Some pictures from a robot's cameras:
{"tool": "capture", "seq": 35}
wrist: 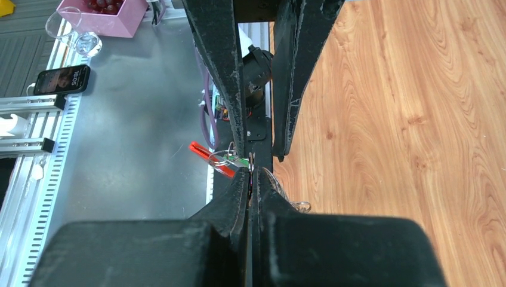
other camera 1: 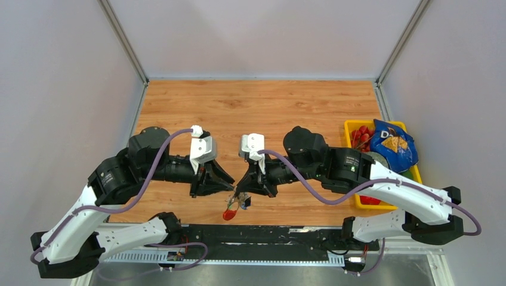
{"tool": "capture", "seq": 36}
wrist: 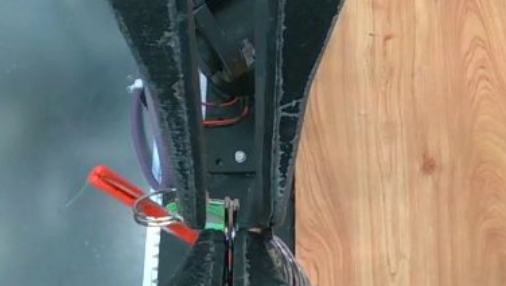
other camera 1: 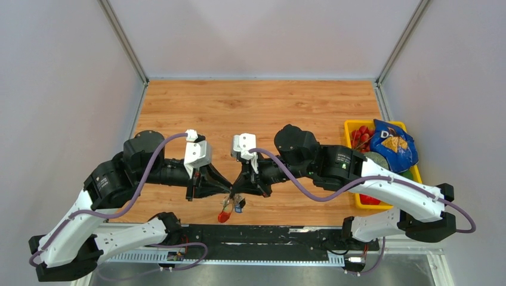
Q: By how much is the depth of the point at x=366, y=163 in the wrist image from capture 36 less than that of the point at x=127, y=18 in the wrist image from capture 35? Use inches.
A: 4.6 in
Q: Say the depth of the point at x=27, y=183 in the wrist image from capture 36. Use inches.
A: 21.5 in
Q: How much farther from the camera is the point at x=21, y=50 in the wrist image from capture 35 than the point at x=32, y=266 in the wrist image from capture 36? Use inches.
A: 54.0 in
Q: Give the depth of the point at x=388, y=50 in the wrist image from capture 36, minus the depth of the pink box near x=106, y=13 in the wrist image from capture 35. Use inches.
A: -4.0 in
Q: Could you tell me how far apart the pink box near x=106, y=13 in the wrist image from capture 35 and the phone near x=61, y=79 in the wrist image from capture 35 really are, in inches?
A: 8.0 in
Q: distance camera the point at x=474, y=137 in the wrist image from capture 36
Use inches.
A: 20.1 in
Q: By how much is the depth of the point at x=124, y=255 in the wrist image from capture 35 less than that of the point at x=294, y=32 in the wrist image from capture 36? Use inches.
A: 2.9 in
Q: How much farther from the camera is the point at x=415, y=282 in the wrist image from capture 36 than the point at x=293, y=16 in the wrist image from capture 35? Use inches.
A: 14.4 in
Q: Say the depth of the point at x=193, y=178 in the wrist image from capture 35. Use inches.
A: 20.5 in
